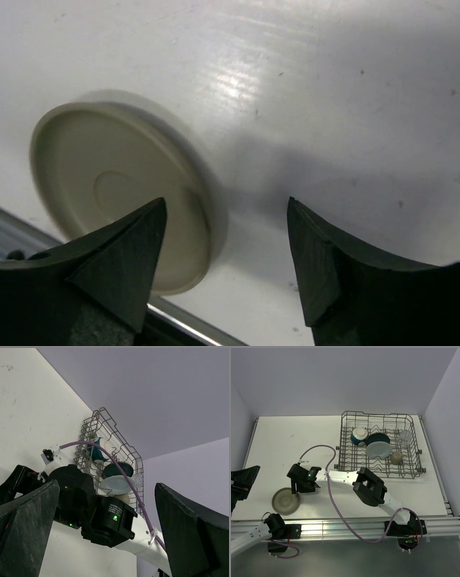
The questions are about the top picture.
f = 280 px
Q1. left or right of the gripper, the plate @ column 115, row 191?
A1. left

Q2. Checking: how far is the plate @ column 115, row 191 from my camera right now?
A2. 0.191 m

